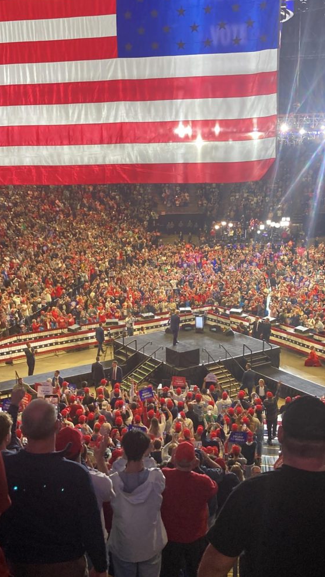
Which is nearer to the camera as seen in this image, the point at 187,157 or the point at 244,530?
the point at 244,530

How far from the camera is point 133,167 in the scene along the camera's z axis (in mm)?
8503

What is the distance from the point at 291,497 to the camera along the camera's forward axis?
2.19 metres

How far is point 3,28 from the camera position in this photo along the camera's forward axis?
835cm

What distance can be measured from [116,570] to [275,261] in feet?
92.4

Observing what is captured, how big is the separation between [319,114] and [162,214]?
39.5ft

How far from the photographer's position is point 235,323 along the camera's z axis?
2495cm

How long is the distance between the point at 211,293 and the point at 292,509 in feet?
84.5

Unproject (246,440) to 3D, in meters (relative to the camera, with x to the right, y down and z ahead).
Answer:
(1.48, 2.65, 10.19)

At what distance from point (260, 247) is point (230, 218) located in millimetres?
6022

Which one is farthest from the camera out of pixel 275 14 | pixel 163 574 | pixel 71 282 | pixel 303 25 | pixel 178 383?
pixel 303 25

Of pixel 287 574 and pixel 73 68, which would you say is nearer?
pixel 287 574

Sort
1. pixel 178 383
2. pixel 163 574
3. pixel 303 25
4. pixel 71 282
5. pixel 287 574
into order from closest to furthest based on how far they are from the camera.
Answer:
pixel 287 574 → pixel 163 574 → pixel 178 383 → pixel 71 282 → pixel 303 25

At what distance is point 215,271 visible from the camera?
3110 cm

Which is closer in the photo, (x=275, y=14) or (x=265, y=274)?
(x=275, y=14)

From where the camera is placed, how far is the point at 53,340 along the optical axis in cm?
2358

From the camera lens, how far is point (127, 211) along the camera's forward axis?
39052mm

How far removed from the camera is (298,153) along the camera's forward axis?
4352cm

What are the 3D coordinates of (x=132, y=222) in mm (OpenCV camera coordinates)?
(-1892, -4210, 37895)

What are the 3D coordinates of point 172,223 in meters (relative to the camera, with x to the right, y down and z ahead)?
(0.71, -4.48, 40.70)

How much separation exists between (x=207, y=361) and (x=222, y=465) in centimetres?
1281

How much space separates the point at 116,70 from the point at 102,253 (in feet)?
75.0

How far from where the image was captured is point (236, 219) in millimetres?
40667
